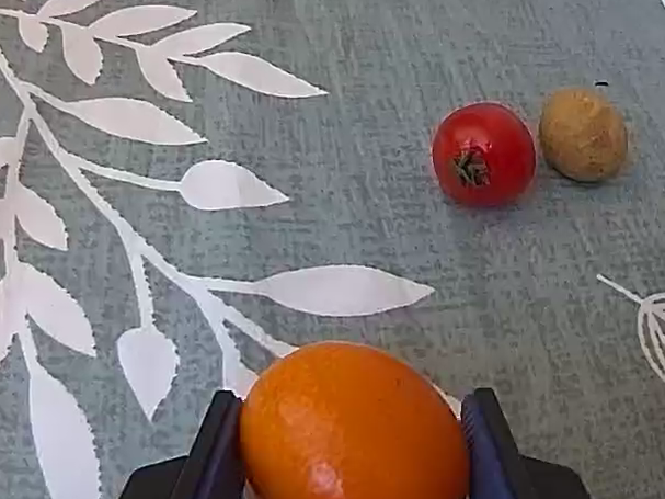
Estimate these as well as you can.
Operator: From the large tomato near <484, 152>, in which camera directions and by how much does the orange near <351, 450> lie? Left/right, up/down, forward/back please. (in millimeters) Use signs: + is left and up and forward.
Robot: (+35, -54, -74)
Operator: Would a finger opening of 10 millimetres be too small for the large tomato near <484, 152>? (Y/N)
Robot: Y.
